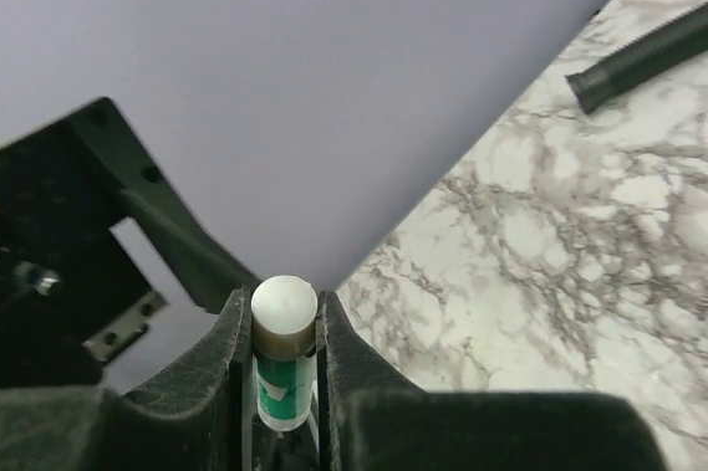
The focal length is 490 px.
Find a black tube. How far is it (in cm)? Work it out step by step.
Position in the image: (676, 41)
Edge pixels: (636, 39), (654, 75)
Span in pixels = sqrt((654 - 636)^2 + (75 - 39)^2) = 40 px
True span: about 4.5 cm
Depth = focal length * true span / span in pixels = 490 * 4.5 / 40 = 55.1 cm
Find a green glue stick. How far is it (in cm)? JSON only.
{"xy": [283, 301], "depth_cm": 12.6}
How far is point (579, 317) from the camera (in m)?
0.472
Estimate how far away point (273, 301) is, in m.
0.126
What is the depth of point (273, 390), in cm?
14.8
